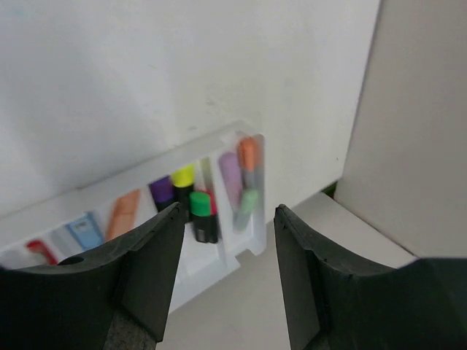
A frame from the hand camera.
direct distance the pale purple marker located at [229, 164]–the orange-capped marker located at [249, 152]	3.1 centimeters.
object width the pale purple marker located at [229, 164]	2.5 centimeters.
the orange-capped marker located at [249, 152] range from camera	39.0 centimeters.
